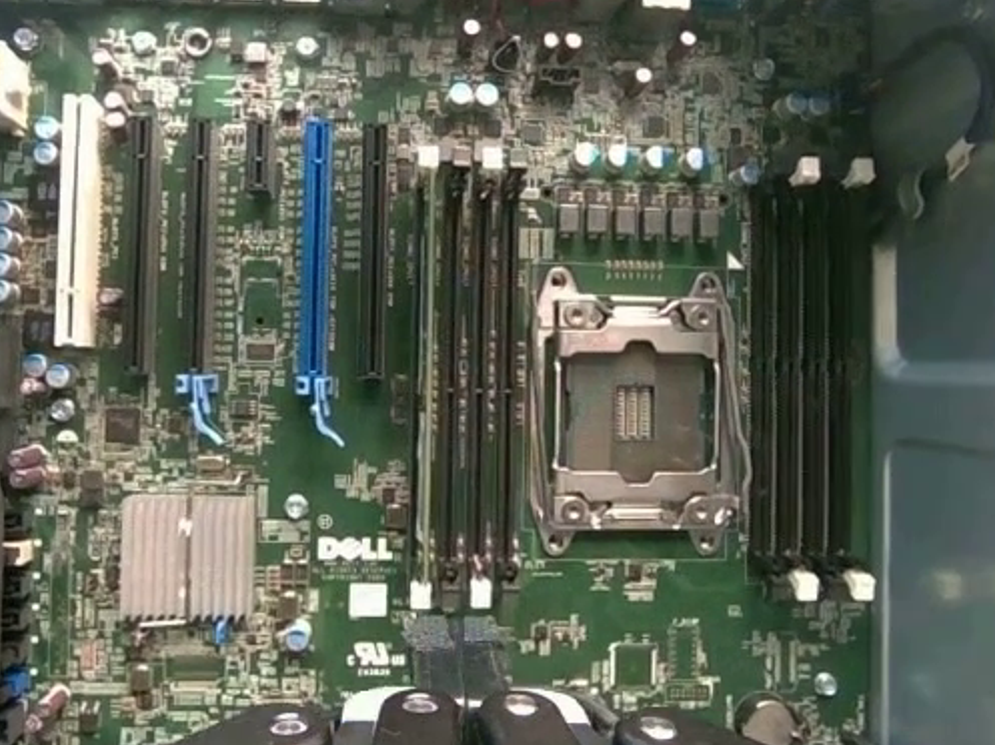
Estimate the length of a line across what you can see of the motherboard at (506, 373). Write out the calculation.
Physical span ≈ 30.4 cm
Endpoints: (21, 378), (862, 371)
Apparent span = √((862 - 21)² + (378 - 371)²) = 841 px
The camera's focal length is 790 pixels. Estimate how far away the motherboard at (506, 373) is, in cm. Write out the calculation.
Distance = focal length × physical span / apparent span = 790 × 30.4 / 841 = 28.6 cm
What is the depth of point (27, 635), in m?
0.275
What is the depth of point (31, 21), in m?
0.283
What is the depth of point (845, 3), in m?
0.300
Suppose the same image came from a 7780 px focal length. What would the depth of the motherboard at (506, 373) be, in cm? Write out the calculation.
Distance = focal length × physical span / apparent span = 7780 × 30.4 / 841 = 281.2 cm
